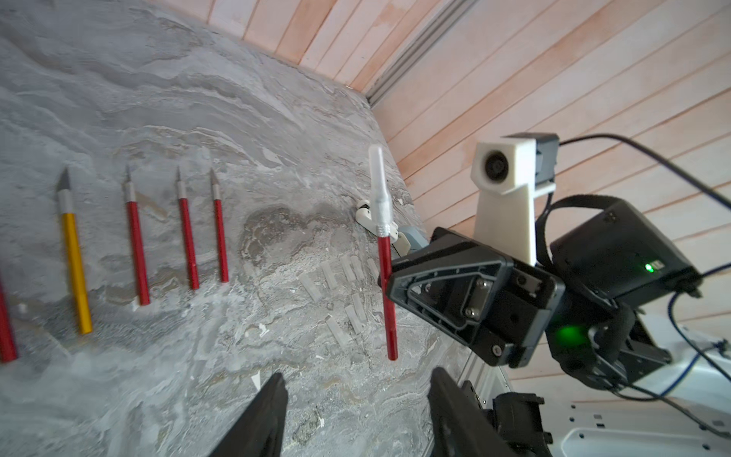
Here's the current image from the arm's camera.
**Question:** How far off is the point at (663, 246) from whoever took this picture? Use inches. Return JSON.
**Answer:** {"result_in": 6.7}

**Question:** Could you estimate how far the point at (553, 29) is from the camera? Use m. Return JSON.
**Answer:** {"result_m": 0.556}

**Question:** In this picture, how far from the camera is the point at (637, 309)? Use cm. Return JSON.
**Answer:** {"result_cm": 19.8}

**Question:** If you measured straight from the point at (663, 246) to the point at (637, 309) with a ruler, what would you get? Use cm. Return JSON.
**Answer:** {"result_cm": 5.4}

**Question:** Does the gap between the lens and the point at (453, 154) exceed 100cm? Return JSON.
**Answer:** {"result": false}

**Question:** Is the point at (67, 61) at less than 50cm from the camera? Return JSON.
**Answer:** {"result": true}

